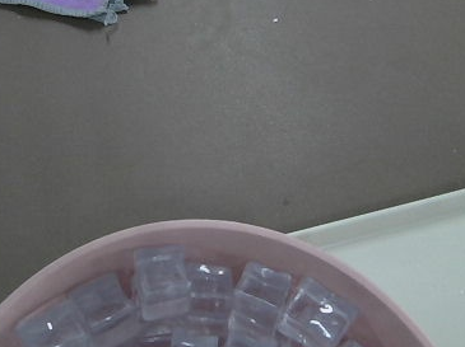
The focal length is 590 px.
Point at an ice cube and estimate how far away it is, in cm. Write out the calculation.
Location: (316, 319)
Edges: (289, 301), (343, 335)
Size in the image = √((343 − 289)² + (335 − 301)²) = 64 px
True size ≈ 2.5 cm
Distance = focal length × true size ÷ size in the image = 590 × 2.5 ÷ 64 = 23.0 cm
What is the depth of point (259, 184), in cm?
33.9
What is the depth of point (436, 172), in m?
0.33
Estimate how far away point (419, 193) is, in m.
0.33
